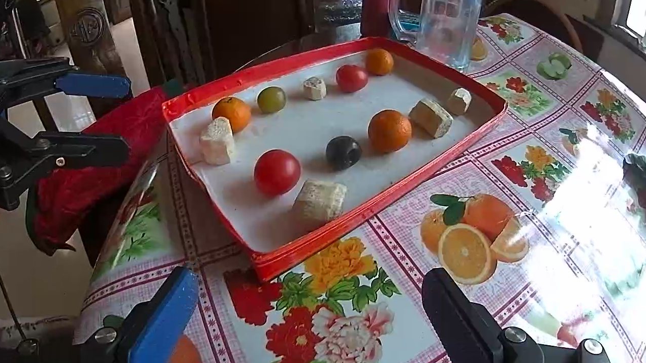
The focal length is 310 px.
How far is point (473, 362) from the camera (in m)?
0.066
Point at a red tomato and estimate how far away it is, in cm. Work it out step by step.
Pixel: (275, 168)
Edges: (258, 189), (293, 155)
Span in the image = sqrt((293 - 258)^2 + (189 - 155)^2) = 49 px
Real span: about 3.3 cm
Distance from the camera = focal length * real span / span in the image = 310 * 3.3 / 49 = 20.9 cm
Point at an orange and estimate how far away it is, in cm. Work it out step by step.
Pixel: (389, 129)
Edges: (380, 111), (399, 149)
Span in the image = sqrt((399 - 380)^2 + (149 - 111)^2) = 42 px
Real span: about 3.5 cm
Distance from the camera = focal length * real span / span in the image = 310 * 3.5 / 42 = 25.8 cm
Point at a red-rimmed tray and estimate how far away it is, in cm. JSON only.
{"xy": [262, 223], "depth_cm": 20.8}
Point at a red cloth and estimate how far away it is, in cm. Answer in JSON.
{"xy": [61, 198], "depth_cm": 47.1}
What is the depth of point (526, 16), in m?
1.240
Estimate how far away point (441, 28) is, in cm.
33.2
